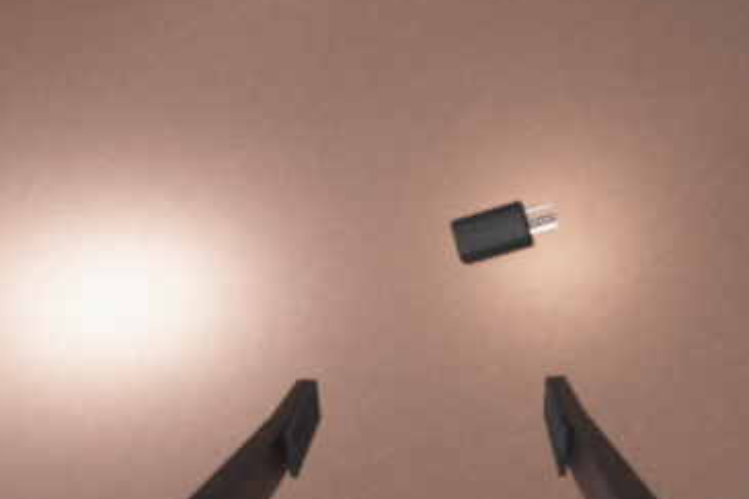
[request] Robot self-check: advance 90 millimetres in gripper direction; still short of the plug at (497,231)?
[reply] Yes
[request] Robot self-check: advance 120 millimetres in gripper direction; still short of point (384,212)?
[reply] Yes
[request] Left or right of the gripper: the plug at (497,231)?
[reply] right
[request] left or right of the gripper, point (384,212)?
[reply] left
